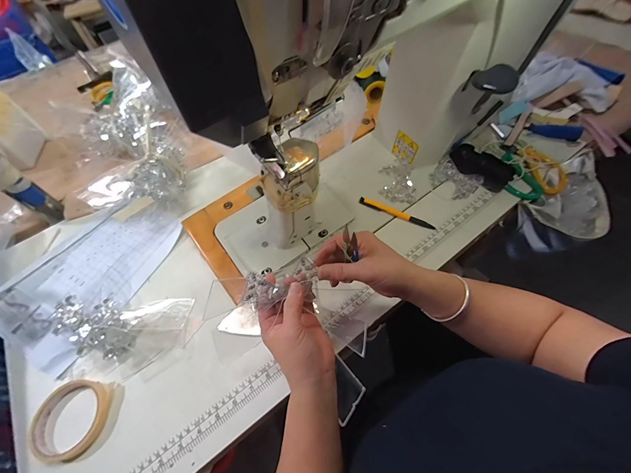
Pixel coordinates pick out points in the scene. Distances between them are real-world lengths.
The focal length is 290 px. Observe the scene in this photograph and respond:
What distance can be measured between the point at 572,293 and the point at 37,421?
156.3 centimetres

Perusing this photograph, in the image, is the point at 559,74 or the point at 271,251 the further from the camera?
the point at 559,74

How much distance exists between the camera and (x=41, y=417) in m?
0.374

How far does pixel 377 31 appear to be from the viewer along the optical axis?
22.7 cm

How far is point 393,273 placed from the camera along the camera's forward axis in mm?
319

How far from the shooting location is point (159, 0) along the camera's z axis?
140 millimetres

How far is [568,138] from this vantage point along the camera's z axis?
0.565 m

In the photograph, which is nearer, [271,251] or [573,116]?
[271,251]

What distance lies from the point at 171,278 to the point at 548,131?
75.7 centimetres

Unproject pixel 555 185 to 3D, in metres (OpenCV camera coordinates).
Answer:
(0.423, -0.089, 0.512)

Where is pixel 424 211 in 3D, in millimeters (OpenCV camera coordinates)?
(191, -44, 508)

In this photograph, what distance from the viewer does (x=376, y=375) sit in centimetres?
57.0

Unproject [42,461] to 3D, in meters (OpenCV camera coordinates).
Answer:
(-0.329, 0.271, 0.350)

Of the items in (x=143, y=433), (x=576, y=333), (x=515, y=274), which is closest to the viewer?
(x=576, y=333)

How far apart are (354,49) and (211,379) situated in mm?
415

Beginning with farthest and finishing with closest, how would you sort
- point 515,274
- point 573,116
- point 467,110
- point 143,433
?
point 515,274
point 573,116
point 467,110
point 143,433

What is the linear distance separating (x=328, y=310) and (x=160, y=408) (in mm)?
255

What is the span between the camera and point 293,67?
21.5 centimetres

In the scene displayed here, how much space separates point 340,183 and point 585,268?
43.43 inches

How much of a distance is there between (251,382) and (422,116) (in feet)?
1.594

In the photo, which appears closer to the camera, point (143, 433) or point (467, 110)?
point (143, 433)

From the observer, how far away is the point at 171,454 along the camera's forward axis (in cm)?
35.1

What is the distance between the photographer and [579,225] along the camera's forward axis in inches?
20.79
